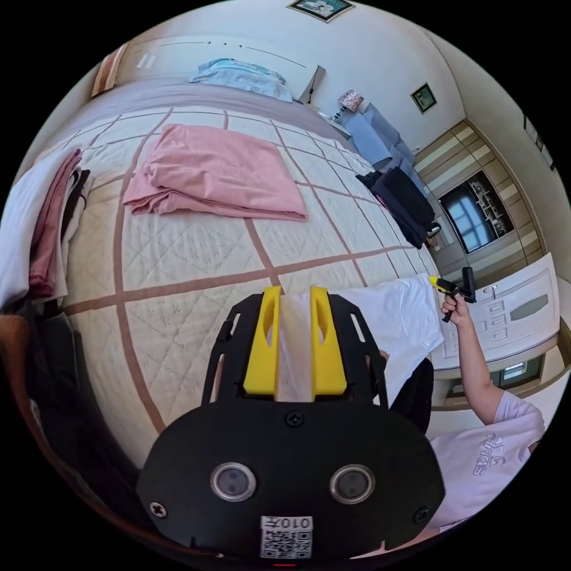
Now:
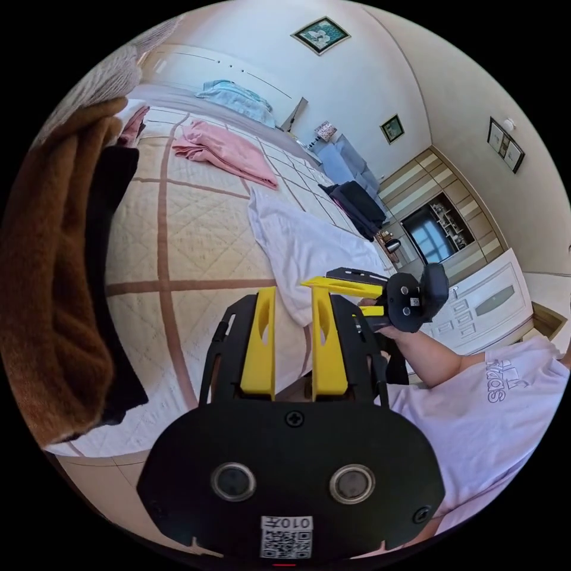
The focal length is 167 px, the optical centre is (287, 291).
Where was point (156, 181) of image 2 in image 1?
[112, 302]
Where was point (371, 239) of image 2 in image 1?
[419, 246]
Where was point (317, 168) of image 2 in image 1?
[348, 147]
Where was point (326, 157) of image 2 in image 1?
[356, 129]
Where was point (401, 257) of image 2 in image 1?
[440, 240]
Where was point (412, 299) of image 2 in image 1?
moved
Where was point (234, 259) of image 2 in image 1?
hidden
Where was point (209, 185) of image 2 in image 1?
[191, 272]
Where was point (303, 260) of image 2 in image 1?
hidden
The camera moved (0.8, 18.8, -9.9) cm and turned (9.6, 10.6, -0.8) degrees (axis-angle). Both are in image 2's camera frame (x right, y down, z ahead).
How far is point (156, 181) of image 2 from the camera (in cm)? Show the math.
Match in image 1: (112, 302)
Lens distortion: too large to triangulate
Estimated depth ≈ 17.0 cm
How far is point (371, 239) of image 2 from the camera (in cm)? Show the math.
Match in image 1: (419, 246)
Lens distortion: too large to triangulate
Estimated depth ≈ 75.8 cm
